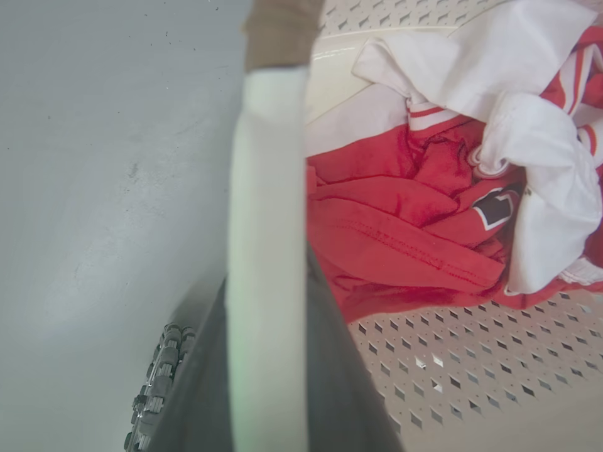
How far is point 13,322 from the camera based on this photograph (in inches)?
16.31

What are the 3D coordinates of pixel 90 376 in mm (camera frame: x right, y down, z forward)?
(-322, 230, 446)

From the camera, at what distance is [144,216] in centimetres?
42.1

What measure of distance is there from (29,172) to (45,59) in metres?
0.145

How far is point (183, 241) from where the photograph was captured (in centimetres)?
43.4

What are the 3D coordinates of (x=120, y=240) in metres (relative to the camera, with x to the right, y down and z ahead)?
(-0.258, 0.021, 0.421)

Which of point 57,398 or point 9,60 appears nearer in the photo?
point 9,60

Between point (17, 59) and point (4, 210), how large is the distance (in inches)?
7.74

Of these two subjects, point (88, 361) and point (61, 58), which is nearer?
point (61, 58)

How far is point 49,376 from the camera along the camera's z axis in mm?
443

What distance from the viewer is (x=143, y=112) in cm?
38.3

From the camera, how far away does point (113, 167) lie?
15.61 inches

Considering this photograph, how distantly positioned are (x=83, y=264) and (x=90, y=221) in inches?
2.55

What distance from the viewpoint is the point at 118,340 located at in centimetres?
44.6

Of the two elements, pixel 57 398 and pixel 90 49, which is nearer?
pixel 90 49

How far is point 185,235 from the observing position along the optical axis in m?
0.434

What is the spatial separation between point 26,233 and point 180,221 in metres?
0.210

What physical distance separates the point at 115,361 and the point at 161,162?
30.6 centimetres

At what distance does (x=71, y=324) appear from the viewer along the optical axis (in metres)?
0.433

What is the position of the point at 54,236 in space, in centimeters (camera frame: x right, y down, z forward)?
(-34.2, 1.6, 39.8)

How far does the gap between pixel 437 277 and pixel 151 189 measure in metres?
0.373
